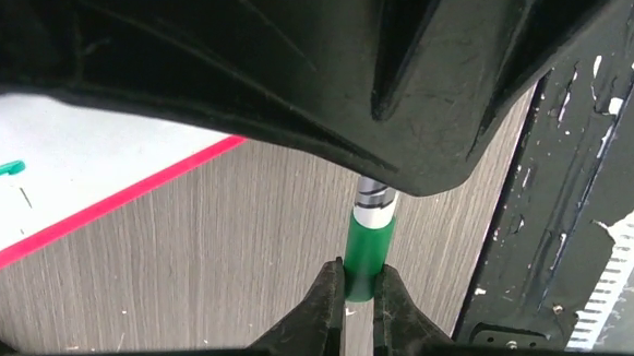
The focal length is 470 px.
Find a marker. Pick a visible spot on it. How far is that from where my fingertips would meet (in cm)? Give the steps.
Where the fingertips would meet: pixel (357, 270), depth ≈ 14.9 cm
Marker: pixel (377, 197), depth ≈ 11.6 cm
Ahead = object depth - fingertip depth = 11.6 - 14.9 = -3.3 cm
Right of the fingertips ≈ 0.5 cm
Down from the fingertips ≈ -2.2 cm
Straight-line distance = √(ahead² + right² + down²) = √((-3.3)² + 0.5² + (-2.2)²) = 4.0 cm
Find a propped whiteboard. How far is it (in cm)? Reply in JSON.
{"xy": [20, 169], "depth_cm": 17.9}
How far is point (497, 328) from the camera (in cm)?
42.1
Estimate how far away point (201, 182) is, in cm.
35.0
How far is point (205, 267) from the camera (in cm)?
38.4
